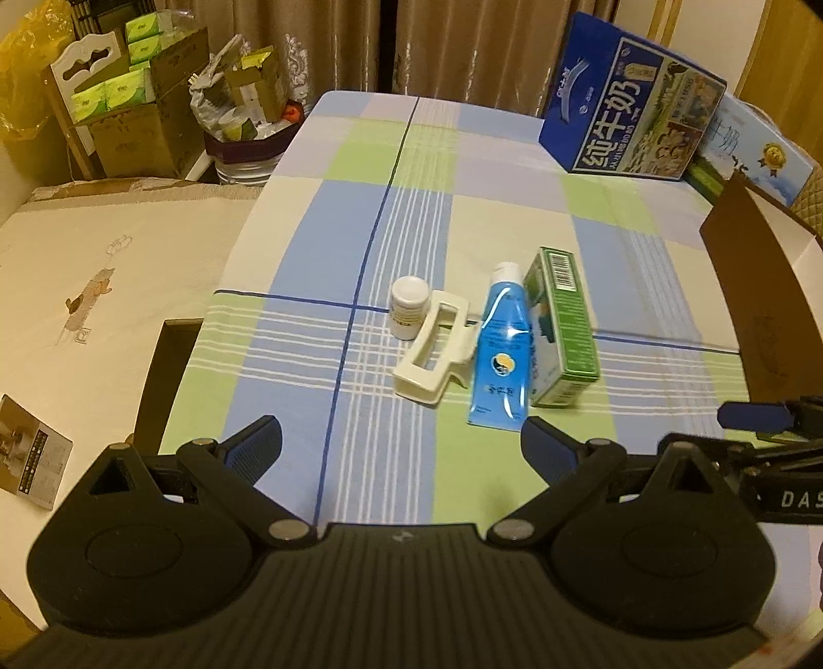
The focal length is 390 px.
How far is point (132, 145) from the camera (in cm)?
77.6
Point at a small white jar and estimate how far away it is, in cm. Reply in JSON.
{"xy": [409, 306], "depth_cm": 27.0}
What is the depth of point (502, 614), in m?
0.041
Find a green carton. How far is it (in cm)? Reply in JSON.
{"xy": [564, 330], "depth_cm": 24.8}
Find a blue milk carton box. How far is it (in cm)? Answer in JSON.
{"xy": [628, 103], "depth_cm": 38.0}
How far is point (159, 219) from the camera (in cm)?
76.6
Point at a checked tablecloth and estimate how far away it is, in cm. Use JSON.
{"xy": [360, 170], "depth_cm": 42.5}
